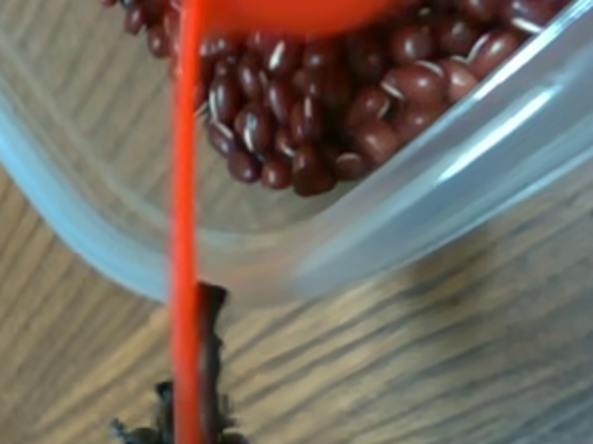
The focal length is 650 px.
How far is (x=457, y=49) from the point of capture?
4.06 inches

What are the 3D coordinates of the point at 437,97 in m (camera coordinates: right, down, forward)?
(0.021, -0.019, 0.104)

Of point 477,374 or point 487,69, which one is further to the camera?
point 477,374

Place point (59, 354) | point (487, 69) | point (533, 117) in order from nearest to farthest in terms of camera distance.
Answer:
point (533, 117) < point (487, 69) < point (59, 354)

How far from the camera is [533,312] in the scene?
14.8 centimetres

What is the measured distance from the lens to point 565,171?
0.139 meters

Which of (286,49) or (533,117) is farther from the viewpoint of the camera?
(286,49)

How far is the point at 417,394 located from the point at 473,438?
1.6 centimetres

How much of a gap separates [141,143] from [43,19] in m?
0.052

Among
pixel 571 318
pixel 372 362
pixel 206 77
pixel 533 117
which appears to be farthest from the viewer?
pixel 372 362

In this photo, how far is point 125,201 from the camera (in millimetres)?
189

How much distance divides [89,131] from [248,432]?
10.0cm

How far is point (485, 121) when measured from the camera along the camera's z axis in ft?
0.230

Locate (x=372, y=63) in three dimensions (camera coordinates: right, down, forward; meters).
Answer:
(0.012, -0.026, 0.109)

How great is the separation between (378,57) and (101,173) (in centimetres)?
11.0

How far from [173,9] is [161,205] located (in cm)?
6.9

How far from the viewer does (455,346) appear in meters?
0.156

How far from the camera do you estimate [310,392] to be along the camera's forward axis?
17.6 centimetres

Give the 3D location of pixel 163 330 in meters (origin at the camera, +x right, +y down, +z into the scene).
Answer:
(-0.041, 0.033, 0.194)

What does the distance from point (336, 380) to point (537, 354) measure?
0.049m

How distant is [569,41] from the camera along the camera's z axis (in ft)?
0.222

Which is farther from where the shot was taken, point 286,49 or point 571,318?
point 571,318

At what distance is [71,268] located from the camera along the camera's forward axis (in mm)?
205
